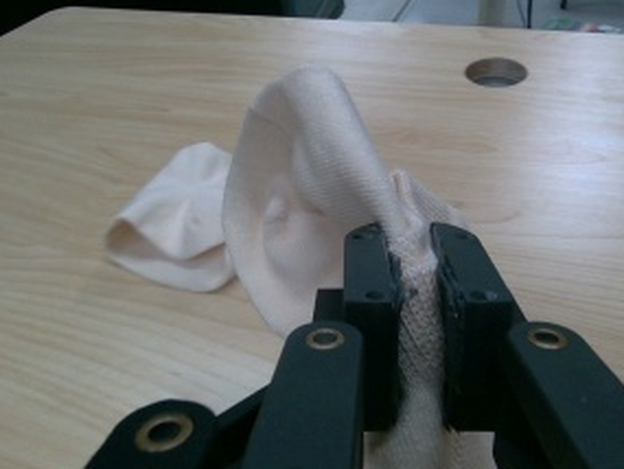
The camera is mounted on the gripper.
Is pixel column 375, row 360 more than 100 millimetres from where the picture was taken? Nope
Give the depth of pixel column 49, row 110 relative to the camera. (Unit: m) Roughly 0.435 metres
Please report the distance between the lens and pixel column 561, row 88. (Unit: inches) Roughly 13.4 inches
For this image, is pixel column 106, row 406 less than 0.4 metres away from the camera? Yep
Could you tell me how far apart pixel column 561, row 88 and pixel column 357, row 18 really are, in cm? Roughly 184.8 centimetres
